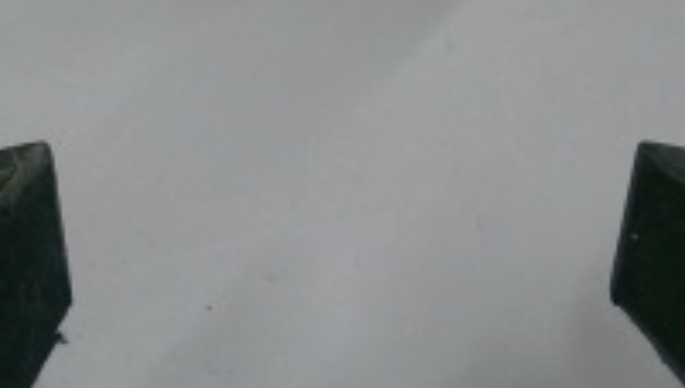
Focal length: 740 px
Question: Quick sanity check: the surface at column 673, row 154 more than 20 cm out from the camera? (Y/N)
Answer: N.

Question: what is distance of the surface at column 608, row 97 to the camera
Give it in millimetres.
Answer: Approximately 166 mm.

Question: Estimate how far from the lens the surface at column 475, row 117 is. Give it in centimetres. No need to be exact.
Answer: Approximately 17 cm.

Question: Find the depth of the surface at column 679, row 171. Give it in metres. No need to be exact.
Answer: Approximately 0.09 m.

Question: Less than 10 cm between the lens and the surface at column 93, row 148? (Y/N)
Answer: N.

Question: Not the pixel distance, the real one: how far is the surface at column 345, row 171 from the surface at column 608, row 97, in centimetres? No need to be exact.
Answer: Approximately 6 cm.

